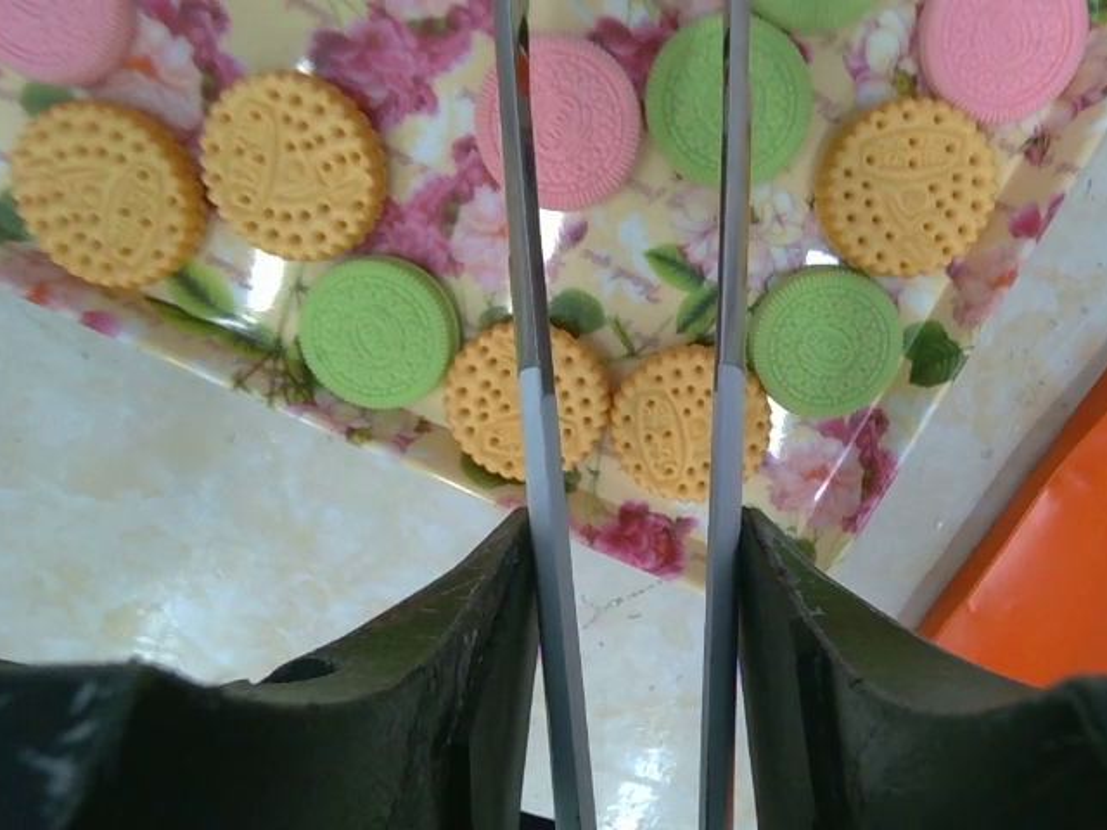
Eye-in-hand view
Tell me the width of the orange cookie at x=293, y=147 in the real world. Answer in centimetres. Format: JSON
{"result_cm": 4.8}
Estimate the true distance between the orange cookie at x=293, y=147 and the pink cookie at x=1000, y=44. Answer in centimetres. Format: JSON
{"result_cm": 18.9}
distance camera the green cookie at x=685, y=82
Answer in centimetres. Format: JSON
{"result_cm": 19.5}
